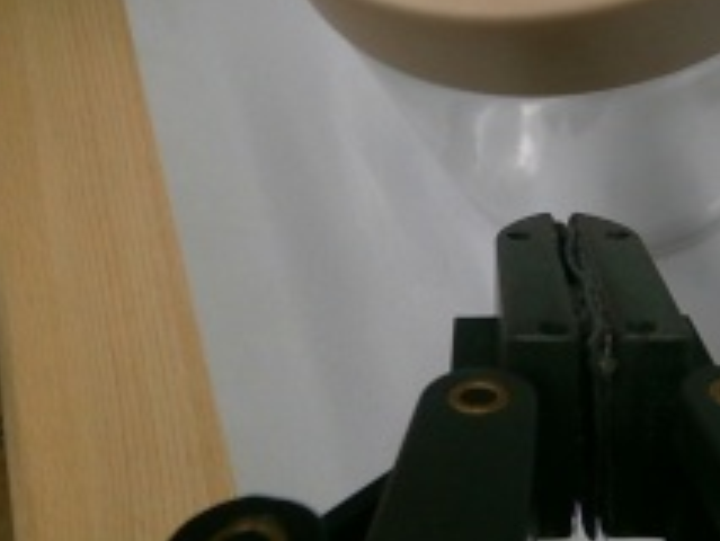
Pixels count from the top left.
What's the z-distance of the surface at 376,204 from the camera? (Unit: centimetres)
About 17.3 cm.
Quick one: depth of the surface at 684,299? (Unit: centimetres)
I'd say 14.0 cm.
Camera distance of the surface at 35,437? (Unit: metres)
Estimated at 0.203 m.
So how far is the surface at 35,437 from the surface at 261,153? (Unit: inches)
Roughly 3.6 in.
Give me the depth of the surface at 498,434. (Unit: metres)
About 0.064 m from the camera.
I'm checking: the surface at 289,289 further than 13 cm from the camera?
yes
